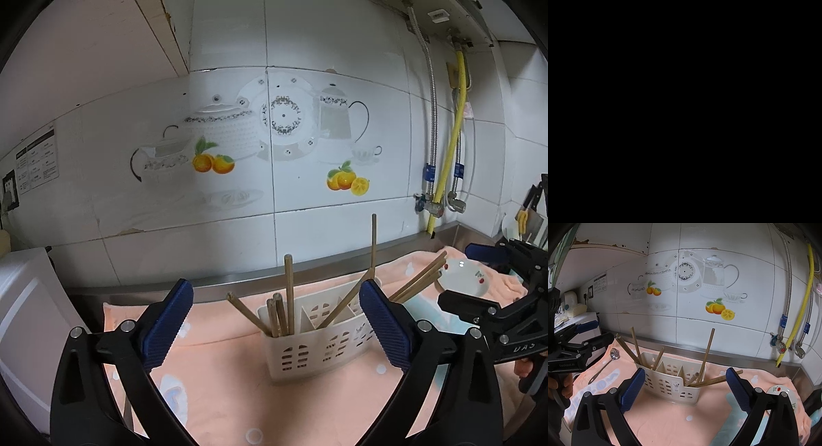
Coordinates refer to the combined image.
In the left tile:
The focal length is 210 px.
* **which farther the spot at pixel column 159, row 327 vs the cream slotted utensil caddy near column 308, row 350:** the cream slotted utensil caddy near column 308, row 350
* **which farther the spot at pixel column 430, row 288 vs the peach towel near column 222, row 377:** the spot at pixel column 430, row 288
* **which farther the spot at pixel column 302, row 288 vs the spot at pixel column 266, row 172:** the spot at pixel column 302, row 288
